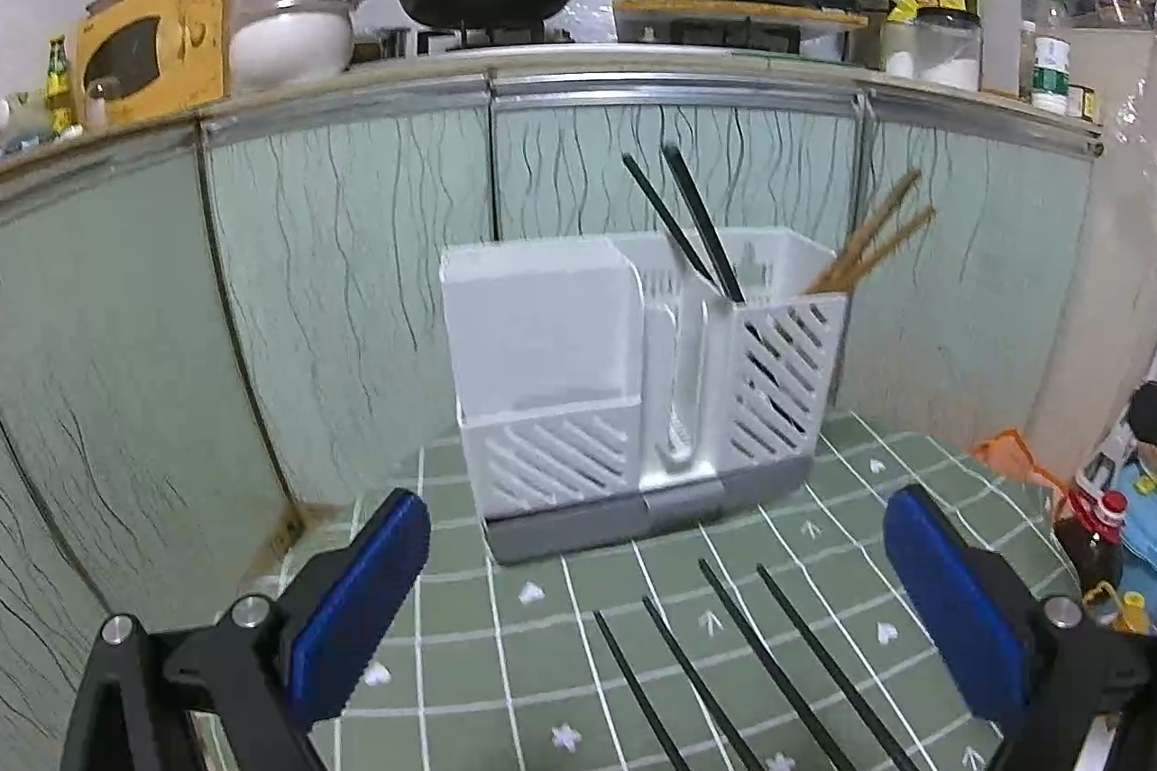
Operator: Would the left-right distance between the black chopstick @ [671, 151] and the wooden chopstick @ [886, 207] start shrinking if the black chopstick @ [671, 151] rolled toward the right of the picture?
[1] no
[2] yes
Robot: [2]
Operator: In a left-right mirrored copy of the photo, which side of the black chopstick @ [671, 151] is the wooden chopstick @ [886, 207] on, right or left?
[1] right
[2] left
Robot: [2]
